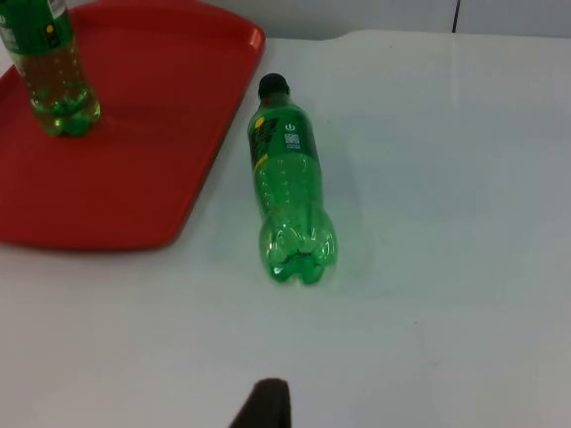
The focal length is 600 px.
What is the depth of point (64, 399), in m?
0.425
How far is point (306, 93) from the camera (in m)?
0.654
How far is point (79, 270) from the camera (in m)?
0.499
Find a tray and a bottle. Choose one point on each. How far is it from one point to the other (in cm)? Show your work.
Tray: at (171, 64), depth ≈ 68.5 cm
Bottle: at (298, 242), depth ≈ 45.8 cm
Offset in the image plane ≈ 25.4 cm
Depth offset = 68.5 - 45.8 = 22.7 cm
Distance = √(offset in the image plane² + depth offset²) = √(25.4² + 22.7²) = 34.1 cm
